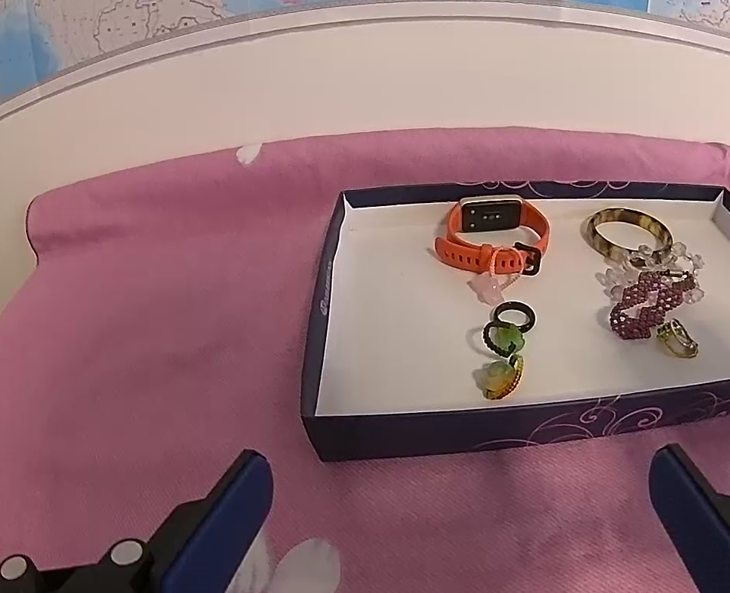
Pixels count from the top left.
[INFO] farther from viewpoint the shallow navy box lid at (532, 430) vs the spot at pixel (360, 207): the spot at pixel (360, 207)
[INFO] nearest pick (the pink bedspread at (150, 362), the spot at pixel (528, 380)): the spot at pixel (528, 380)
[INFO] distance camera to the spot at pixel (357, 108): 366 millimetres
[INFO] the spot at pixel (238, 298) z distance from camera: 290 millimetres
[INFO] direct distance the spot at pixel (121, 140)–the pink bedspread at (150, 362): 255 millimetres
